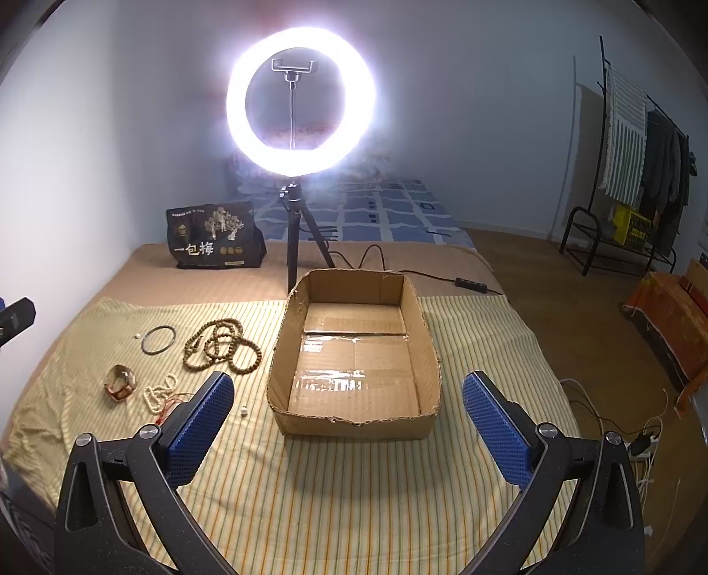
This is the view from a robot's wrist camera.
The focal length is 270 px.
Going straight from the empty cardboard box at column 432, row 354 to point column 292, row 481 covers 20.8 cm.
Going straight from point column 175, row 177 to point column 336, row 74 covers 77.7 cm.
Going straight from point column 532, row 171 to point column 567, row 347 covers 131.0 cm.
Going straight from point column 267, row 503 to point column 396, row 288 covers 36.2 cm.
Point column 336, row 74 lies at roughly 30.0 cm from the camera.
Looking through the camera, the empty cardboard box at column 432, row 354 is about 29.7 cm away.
